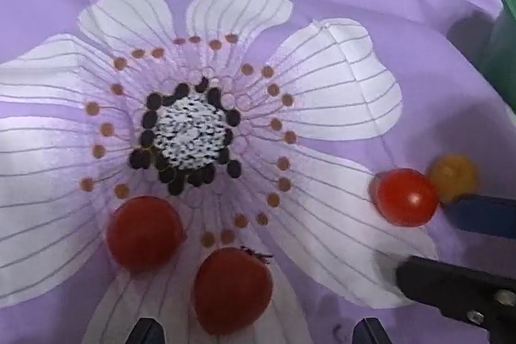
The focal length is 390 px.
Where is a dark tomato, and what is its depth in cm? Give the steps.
Location: (145, 228)
Edge pixels: (116, 261), (171, 206)
Size in pixels = sqrt((171 - 116)**2 + (261 - 206)**2) = 78 px
True size ~ 2.8 cm
Distance from the camera = focal length * true size / size in pixels = 390 * 2.8 / 78 = 14.0 cm
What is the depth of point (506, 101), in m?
0.204
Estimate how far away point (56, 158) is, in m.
0.140
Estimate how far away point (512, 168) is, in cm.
18.7
